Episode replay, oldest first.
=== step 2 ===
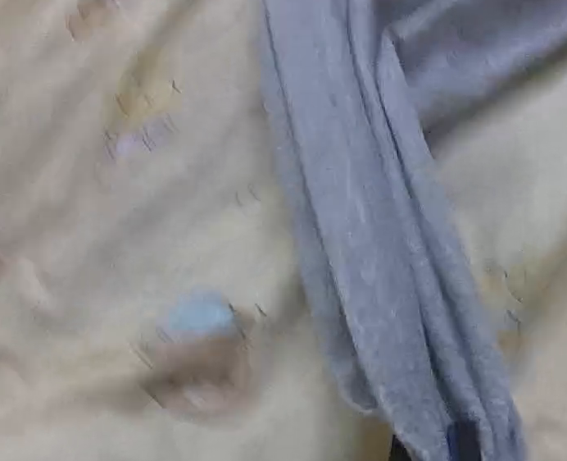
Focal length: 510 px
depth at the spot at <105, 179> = 23.9 cm.
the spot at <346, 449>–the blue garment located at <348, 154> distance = 9.4 cm.
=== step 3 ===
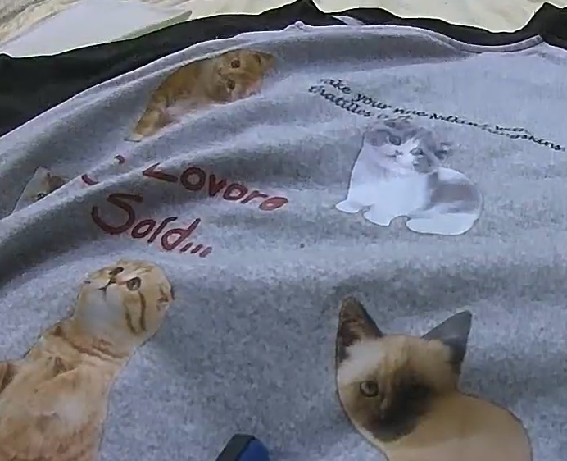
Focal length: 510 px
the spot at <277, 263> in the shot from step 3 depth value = 14.4 cm.
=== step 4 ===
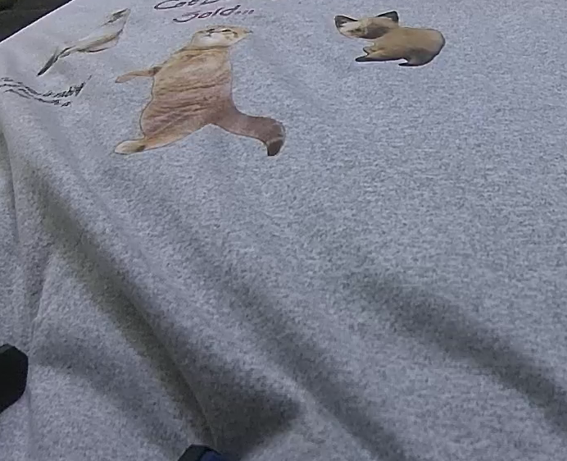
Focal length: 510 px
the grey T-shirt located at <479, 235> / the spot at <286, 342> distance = 5.6 cm.
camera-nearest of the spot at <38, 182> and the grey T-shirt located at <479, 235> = The grey T-shirt located at <479, 235>.
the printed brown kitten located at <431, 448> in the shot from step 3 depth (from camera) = 9.9 cm.
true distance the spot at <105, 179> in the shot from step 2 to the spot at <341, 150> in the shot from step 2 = 14.7 cm.
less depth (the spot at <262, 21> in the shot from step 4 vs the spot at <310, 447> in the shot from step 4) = The spot at <310, 447> in the shot from step 4.
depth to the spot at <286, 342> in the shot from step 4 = 11.1 cm.
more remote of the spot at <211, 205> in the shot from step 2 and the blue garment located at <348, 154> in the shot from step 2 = The spot at <211, 205> in the shot from step 2.
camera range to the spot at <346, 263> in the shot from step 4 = 12.6 cm.
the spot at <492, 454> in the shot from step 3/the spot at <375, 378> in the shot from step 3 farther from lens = The spot at <375, 378> in the shot from step 3.
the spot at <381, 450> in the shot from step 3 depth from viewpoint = 10.2 cm.
